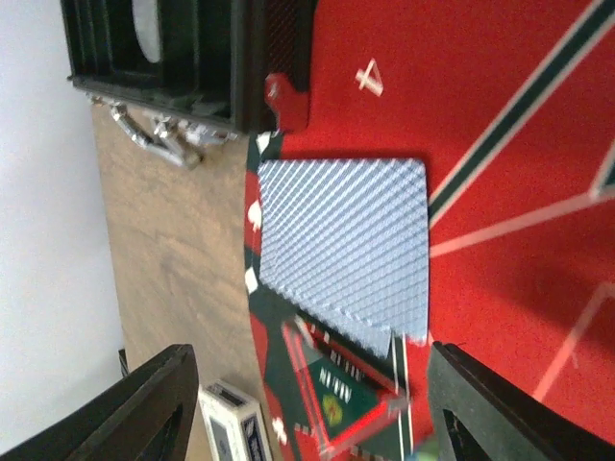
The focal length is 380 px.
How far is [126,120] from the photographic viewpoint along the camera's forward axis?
28.4 centimetres

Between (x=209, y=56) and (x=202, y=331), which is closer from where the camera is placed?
(x=209, y=56)

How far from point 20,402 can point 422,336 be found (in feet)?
2.248

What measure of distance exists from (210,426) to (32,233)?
1.322ft

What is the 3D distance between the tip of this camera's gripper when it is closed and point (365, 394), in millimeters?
67

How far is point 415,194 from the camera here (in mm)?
121

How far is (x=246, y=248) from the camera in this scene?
0.707 ft

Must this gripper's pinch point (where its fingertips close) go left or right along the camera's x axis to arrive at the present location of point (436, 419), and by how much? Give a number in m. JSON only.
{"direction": "right", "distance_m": 0.030}

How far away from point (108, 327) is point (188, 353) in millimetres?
623

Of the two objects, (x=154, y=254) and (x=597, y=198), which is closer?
(x=597, y=198)

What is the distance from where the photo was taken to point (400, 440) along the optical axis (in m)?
0.149

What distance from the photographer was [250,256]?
0.214m

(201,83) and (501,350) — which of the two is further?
(201,83)

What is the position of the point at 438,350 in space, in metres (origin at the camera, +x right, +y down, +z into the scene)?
(0.031, 0.028, 0.088)

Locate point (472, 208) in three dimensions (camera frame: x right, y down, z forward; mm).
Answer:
(48, -6, 108)

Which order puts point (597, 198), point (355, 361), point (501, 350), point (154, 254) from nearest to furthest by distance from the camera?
point (597, 198)
point (501, 350)
point (355, 361)
point (154, 254)

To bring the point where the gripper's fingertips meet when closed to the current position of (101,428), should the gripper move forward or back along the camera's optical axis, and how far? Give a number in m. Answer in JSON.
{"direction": "back", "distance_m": 0.040}

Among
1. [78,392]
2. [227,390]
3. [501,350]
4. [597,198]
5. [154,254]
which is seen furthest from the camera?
[78,392]

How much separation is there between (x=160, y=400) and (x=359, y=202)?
0.094 metres

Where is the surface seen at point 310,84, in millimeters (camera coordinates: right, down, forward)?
(2, -58, 149)

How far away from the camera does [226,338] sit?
0.888 feet

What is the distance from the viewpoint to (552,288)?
0.314ft

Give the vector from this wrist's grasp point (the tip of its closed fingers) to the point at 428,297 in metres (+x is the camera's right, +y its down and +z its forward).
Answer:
(0.040, -0.012, 0.031)

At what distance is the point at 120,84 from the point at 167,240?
0.451ft

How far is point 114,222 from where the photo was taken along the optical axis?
18.32 inches

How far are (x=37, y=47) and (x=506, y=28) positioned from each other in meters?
0.536

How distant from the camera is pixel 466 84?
0.102m
